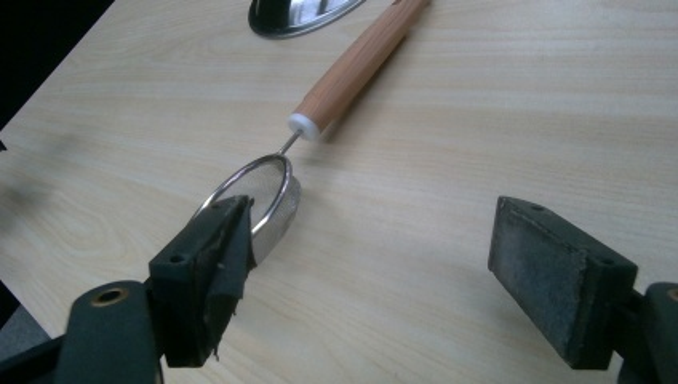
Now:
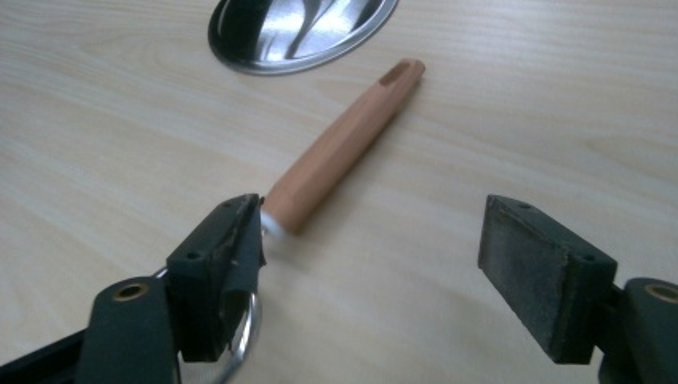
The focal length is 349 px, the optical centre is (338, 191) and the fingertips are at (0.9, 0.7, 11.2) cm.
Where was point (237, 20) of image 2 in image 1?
[269, 0]
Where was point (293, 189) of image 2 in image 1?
[321, 93]
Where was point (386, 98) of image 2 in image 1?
[398, 13]
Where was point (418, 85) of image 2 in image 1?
[429, 5]
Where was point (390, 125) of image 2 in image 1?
[407, 41]
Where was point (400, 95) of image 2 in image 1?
[410, 9]
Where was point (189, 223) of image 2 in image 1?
[244, 157]
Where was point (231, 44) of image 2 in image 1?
[267, 18]
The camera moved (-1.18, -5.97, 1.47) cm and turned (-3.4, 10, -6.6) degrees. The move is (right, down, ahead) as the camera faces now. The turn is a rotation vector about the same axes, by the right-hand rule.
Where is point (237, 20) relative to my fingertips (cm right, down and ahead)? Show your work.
Same point in image 1: (269, 0)
Lens distortion: small
Corrected for the turn = (269, 0) rotated by (3.4, -10, 6.6) degrees = (225, -49)
Parallax in y = -49 - 20 = -69 px
Pixels from centre = -49 - 191 = -240 px
Depth = (focal length · move down - pixels from centre · move ahead) / parallax = (349 · (-5.97) - (-240) · 1.47) / (-69) = (-2083.53 - (-352.8)) / (-69) = -1730.73 / (-69) = 25.1 cm
Right of the camera ≈ -7.3 cm
Down from the camera ≈ -12.5 cm
From the fingertips = (right, down, depth) - fingertips = (-7.3, -12.5, 25.1) - (0.9, 0.7, 11.2) = (-8.2, -13.2, 13.9) cm
Between the fingers? no
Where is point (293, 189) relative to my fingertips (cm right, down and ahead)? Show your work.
Same point in image 1: (321, 93)
Lens distortion: small
Corrected for the turn = (321, 93) rotated by (3.4, -10, 6.6) degrees = (271, 63)
Parallax in y = 63 - 189 = -126 px
Pixels from centre = 63 - 191 = -128 px
Depth = (focal length · move down - pixels from centre · move ahead) / parallax = (349 · (-5.97) - (-128) · 1.47) / (-126) = (-2083.53 - (-188.16)) / (-126) = -1895.37 / (-126) = 15.0 cm
Right of the camera = (x - centre x) · depth / focal length = (293 - 338) · 15.0 / 349 = -1.9 cm
Down from the camera = (y - centre y) · depth / focal length = (189 - 191) · 15.0 / 349 = -0.1 cm
From the fingertips = (right, down, depth) - fingertips = (-1.9, -0.1, 15.0) - (0.9, 0.7, 11.2) = (-2.8, -0.8, 3.8) cm
Between the fingers? no
